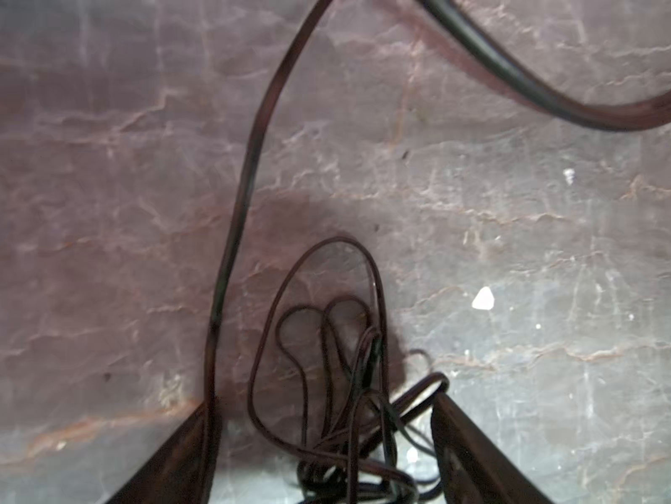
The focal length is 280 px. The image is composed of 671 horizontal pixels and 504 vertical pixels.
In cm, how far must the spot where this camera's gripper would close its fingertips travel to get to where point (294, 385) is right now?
1.5

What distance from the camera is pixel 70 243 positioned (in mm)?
86

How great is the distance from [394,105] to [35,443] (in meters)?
0.160

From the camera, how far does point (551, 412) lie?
0.124 m

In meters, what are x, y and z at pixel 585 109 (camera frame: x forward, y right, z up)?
(0.119, 0.102, 0.055)

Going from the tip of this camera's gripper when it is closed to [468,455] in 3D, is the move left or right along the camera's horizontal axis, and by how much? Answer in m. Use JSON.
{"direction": "right", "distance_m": 0.037}

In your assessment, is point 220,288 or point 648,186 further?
point 648,186

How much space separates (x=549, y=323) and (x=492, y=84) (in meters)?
0.093

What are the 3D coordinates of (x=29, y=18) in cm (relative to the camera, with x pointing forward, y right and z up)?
(8.1, -9.2, 6.5)

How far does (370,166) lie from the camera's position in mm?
103

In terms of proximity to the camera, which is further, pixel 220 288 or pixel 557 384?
pixel 557 384

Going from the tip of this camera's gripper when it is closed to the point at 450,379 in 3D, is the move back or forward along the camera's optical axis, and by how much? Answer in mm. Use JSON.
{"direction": "forward", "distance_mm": 20}

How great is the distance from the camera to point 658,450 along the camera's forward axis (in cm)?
13.6

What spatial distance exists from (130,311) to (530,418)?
159 mm

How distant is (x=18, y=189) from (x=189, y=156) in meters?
0.051

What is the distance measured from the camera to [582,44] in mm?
117

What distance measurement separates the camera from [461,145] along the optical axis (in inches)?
4.32

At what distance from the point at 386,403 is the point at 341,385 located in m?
0.017

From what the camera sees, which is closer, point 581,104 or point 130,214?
point 130,214

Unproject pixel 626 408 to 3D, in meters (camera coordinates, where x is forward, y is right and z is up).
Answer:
(0.131, 0.130, -0.065)

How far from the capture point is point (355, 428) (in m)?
0.099

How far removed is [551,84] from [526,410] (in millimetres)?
125

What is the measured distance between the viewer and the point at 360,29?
0.100 m

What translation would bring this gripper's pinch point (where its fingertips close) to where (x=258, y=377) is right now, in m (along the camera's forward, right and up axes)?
(0.006, -0.024, 0.009)

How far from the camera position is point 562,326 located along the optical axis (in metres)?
0.123
